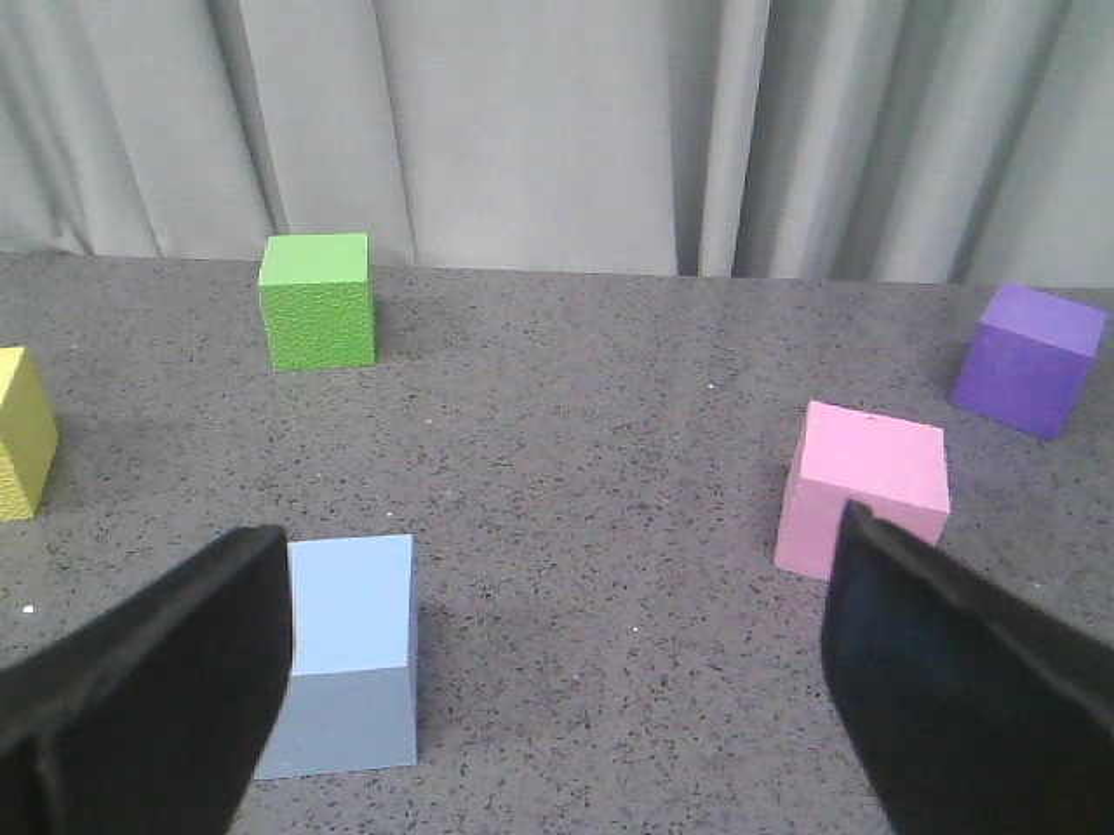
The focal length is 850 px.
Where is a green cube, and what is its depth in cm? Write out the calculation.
Location: (315, 277)
Edges: (314, 236), (319, 368)
Apparent span = sqrt((319 - 314)**2 + (368 - 236)**2) = 132 px
True span ~ 8.2 cm
Depth = focal length * true span / apparent span = 850 * 8.2 / 132 = 52.8 cm
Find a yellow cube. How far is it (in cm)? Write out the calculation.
Location: (28, 434)
Edges: (28, 352), (28, 517)
Apparent span = 517 - 352 = 165 px
True span ~ 8.2 cm
Depth = focal length * true span / apparent span = 850 * 8.2 / 165 = 42.2 cm
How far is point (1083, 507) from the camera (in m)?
0.453
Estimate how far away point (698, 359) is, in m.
0.551
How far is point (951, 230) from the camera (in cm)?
63.5
